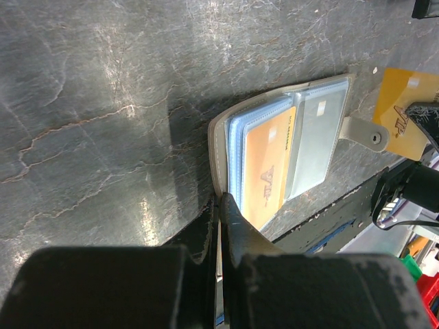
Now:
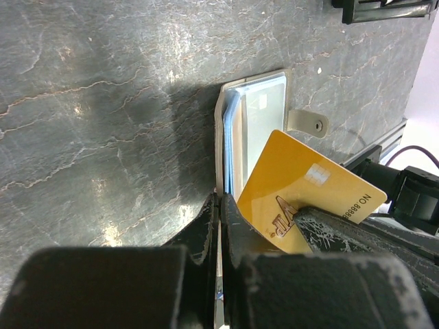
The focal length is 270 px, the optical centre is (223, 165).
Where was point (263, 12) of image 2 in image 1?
[316, 10]
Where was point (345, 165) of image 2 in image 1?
[389, 169]
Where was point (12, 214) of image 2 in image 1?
[40, 243]
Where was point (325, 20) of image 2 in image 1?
[389, 11]
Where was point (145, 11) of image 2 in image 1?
[179, 24]
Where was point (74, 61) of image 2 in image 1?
[100, 87]
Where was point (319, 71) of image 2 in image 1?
[374, 71]
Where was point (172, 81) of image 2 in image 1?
[207, 97]
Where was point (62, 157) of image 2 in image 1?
[89, 185]
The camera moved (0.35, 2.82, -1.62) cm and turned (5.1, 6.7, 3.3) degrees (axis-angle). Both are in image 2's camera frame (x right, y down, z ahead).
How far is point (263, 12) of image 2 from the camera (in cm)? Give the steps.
Same point in image 1: (316, 10)
Lens distortion: small
Without the rotation = (316, 10) rotated by (-5.1, -6.7, -3.3) degrees = (271, 41)
Shift in y = 41 - 12 = 29 px
Pixels from centre = 41 - 165 = -124 px
Depth = (focal length × move down - pixels from centre × move ahead) / shift = (270 × 2.82 - (-124) × (-1.62)) / 29 = (761.4 - 200.88) / 29 = 560.52 / 29 = 19.3 cm
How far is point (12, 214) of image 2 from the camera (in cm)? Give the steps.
Same point in image 1: (40, 243)
Lens distortion: small
Without the rotation = (40, 243) rotated by (-5.1, -6.7, -3.3) degrees = (-12, 292)
Shift in y = 292 - 214 = 78 px
Pixels from centre = 292 - 165 = 127 px
Depth = (focal length × move down - pixels from centre × move ahead) / shift = (270 × 2.82 - 127 × (-1.62)) / 78 = (761.4 - (-205.74)) / 78 = 967.14 / 78 = 12.4 cm
